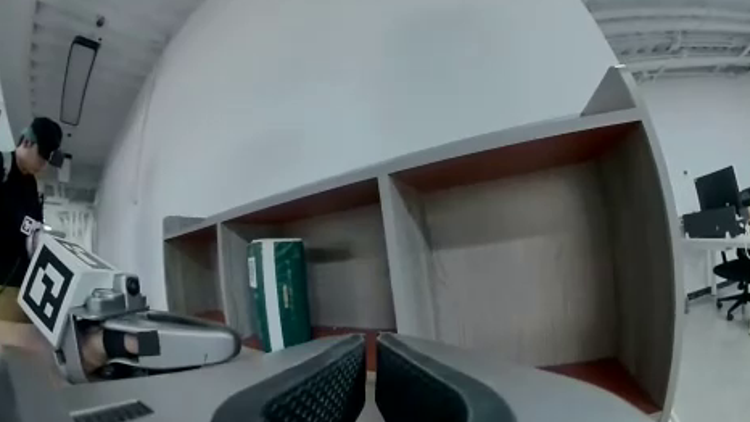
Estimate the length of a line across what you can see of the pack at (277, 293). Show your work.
True span ≈ 7.9 cm
Edge pixels: (253, 296), (308, 290)
Apparent span = √((308 − 253)² + (296 − 290)²) = 55 px
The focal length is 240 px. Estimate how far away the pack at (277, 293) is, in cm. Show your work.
Depth = focal length × true span / apparent span = 240 × 7.9 / 55 = 34.5 cm
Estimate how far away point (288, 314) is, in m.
0.324
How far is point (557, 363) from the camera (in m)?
0.256
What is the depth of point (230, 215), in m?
0.357
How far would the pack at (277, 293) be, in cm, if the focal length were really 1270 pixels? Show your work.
Depth = focal length × true span / apparent span = 1270 × 7.9 / 55 = 182.4 cm
